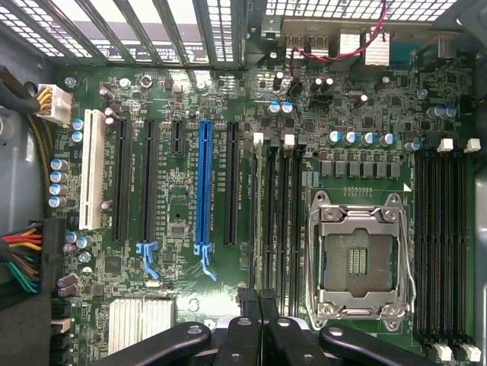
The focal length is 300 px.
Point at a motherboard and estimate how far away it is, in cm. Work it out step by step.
Pixel: (259, 178)
Endpoints: (53, 215), (472, 209)
Size in pixels = sqrt((472 - 53)^2 + (215 - 209)^2) = 419 px
Real size ≈ 31.8 cm
Depth = focal length * real size / size in pixels = 300 * 31.8 / 419 = 22.8 cm
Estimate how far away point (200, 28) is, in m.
0.175
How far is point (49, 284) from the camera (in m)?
0.204
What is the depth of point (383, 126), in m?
0.230
